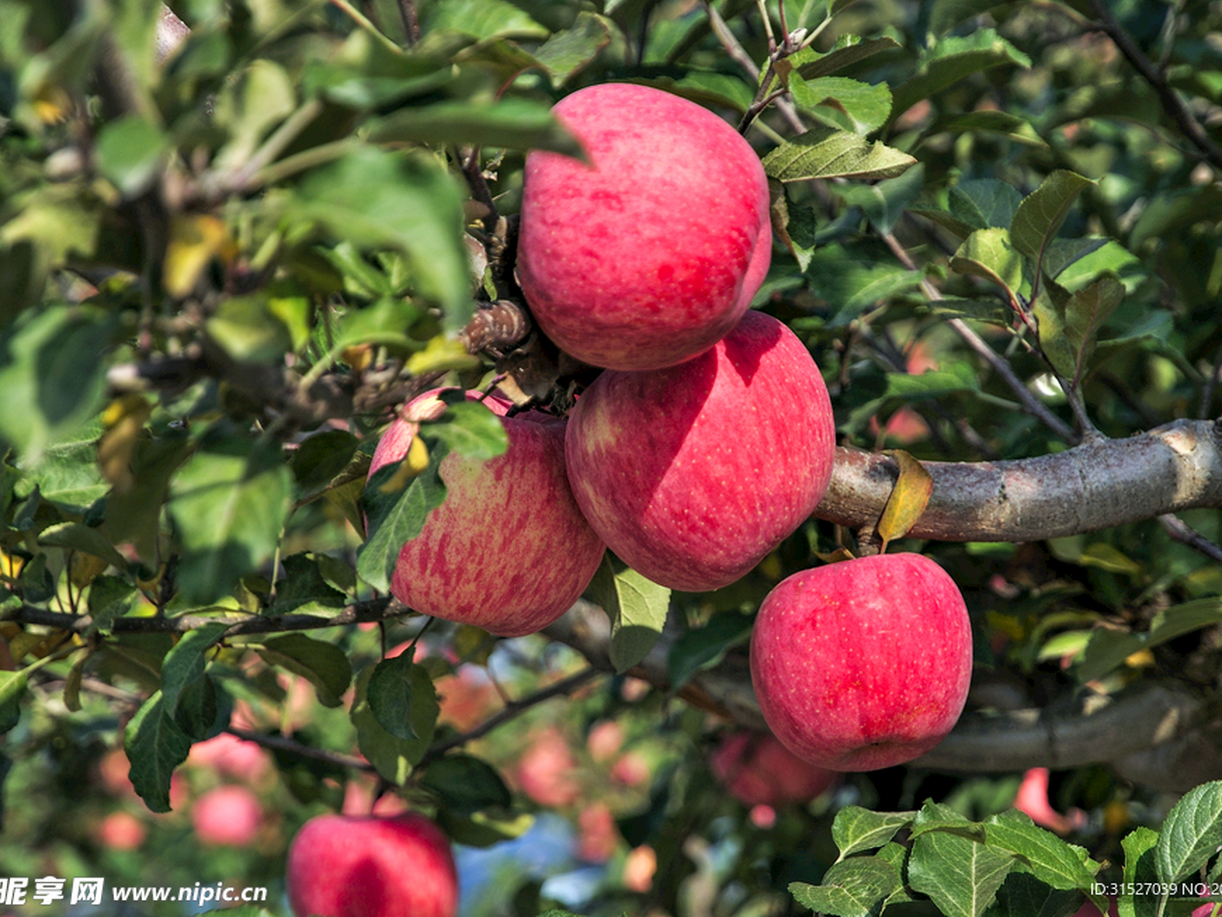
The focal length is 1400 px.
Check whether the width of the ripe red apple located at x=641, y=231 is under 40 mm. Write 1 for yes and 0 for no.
0
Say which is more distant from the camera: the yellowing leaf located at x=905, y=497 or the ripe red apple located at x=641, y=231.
yellowing leaf
